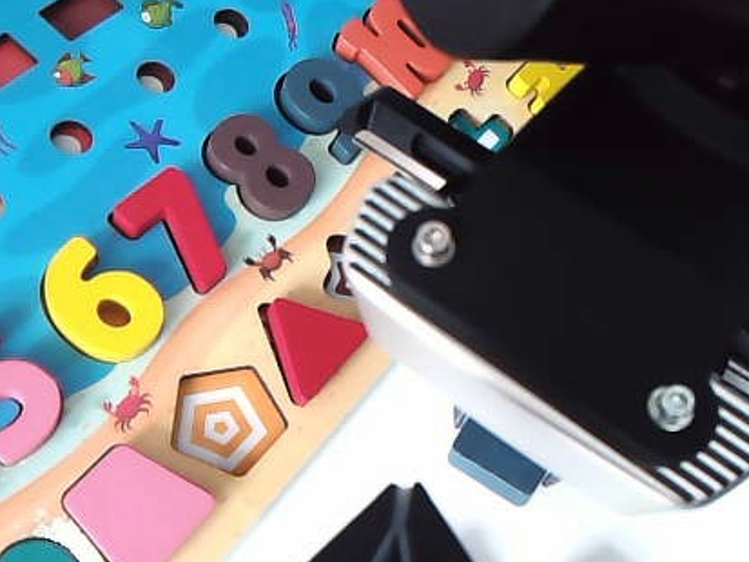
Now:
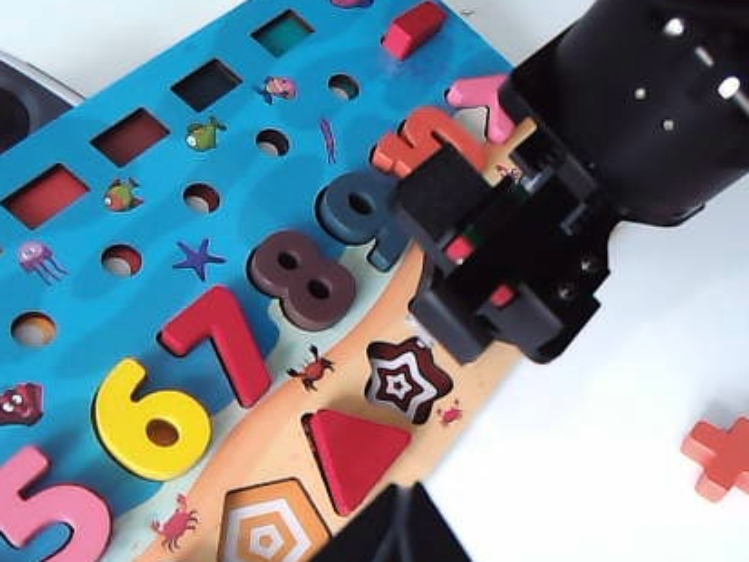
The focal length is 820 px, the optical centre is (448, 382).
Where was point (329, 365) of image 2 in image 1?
[287, 255]
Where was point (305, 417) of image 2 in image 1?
[262, 307]
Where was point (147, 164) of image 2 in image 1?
[99, 38]
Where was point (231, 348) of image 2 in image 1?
[185, 233]
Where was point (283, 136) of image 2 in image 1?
[243, 18]
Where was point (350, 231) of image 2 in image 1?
[311, 118]
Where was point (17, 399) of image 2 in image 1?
out of view
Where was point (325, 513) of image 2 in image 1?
[281, 403]
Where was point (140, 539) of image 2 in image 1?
[92, 419]
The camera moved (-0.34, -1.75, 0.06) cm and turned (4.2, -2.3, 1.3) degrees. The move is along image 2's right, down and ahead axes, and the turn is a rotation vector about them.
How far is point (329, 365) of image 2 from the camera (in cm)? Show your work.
Same point in image 1: (287, 255)
Lens distortion: small
Corrected for the turn = (287, 255) rotated by (-4.2, 2.3, -1.3) degrees = (320, 320)
Disparity in y = 320 - 365 = -45 px
Pixels from centre = 320 - 382 = -62 px
Depth = (focal length * move down - pixels from centre * move ahead) / disparity = (820 * (-1.75) - (-62) * 0.06) / (-45) = (-1435 - (-3.72)) / (-45) = -1431.28 / (-45) = 31.8 cm
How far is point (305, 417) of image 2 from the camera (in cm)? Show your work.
Same point in image 1: (262, 307)
Lens distortion: small
Corrected for the turn = (262, 307) rotated by (-4.2, 2.3, -1.3) degrees = (296, 371)
Disparity in y = 371 - 417 = -46 px
Pixels from centre = 371 - 382 = -11 px
Depth = (focal length * move down - pixels from centre * move ahead) / disparity = (820 * (-1.75) - (-11) * 0.06) / (-46) = (-1435 - (-0.66)) / (-46) = -1434.34 / (-46) = 31.2 cm
